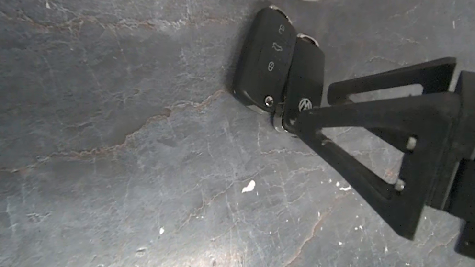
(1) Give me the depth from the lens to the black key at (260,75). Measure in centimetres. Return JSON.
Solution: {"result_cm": 20.4}
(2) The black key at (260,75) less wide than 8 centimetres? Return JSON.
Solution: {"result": true}
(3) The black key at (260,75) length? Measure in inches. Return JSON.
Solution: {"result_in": 2.7}
